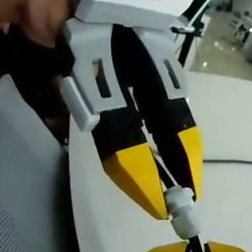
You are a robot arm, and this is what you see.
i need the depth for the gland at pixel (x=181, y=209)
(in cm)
Depth: 10.7 cm.
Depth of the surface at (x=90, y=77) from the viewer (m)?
It's about 0.107 m away.
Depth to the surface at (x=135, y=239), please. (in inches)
Somewhere near 9.8 in.
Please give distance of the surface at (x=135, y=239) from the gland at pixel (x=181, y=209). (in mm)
Best guess: 182 mm.
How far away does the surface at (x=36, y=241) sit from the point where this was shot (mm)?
226 mm or so.
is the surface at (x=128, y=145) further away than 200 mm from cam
no
